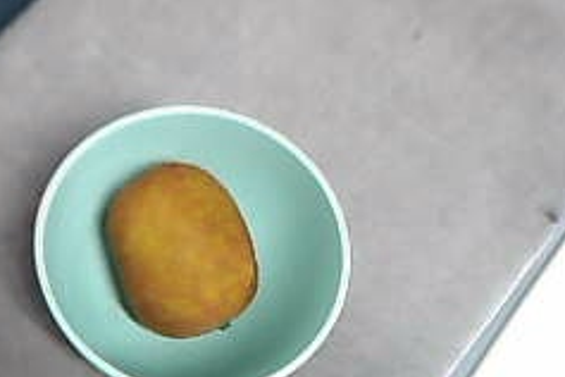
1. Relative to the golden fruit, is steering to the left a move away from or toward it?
toward
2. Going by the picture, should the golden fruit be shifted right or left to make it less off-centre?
right
